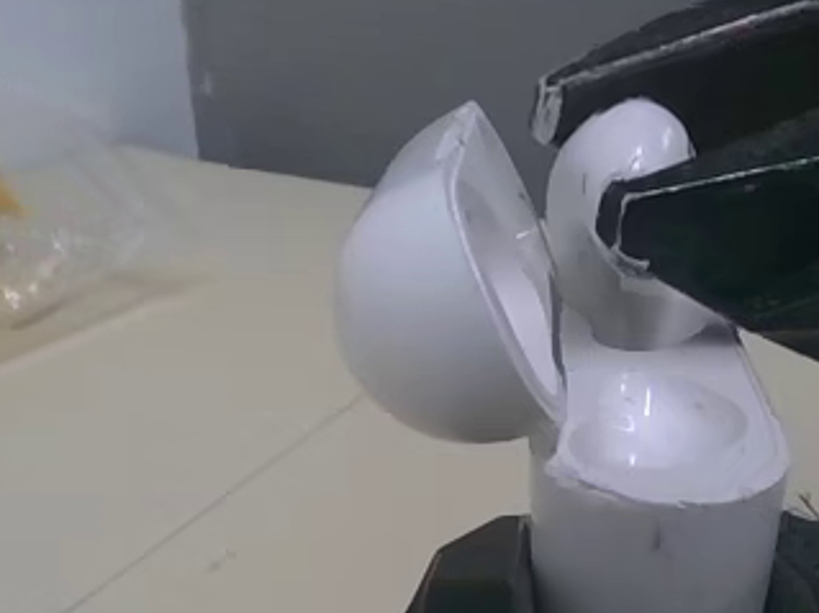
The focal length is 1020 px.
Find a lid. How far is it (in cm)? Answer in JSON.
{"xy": [445, 301], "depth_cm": 7.2}
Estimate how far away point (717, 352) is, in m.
0.086
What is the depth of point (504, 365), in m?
0.074
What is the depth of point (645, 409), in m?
0.078
